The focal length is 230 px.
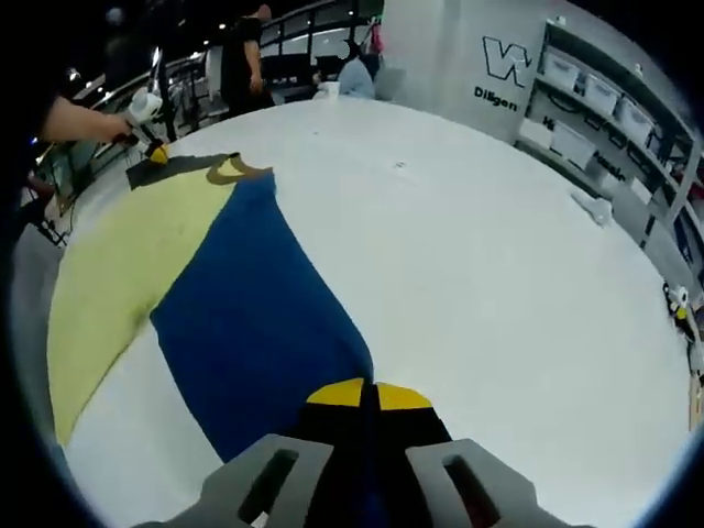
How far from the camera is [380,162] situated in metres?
0.313

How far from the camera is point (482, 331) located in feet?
0.487

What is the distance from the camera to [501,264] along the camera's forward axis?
0.195m

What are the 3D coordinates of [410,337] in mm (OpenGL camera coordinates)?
(29, -40, -143)

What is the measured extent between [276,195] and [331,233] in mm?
93

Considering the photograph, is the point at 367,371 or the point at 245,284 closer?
the point at 367,371

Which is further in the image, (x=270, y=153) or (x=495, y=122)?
(x=495, y=122)

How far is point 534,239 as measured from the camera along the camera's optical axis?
0.766 feet

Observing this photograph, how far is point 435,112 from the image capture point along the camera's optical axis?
76.75 inches

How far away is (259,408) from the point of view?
0.099m

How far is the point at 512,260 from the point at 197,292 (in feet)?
0.919

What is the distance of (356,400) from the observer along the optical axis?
0.084m

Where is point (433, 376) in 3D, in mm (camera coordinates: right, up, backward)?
(42, -62, -127)

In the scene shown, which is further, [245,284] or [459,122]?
[459,122]

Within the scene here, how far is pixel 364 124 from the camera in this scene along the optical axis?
464 millimetres

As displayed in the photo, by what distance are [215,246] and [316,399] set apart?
0.159m

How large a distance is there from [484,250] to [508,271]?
1.25 inches

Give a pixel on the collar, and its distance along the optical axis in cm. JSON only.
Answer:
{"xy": [237, 171], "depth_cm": 26.9}

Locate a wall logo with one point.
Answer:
[506, 55]
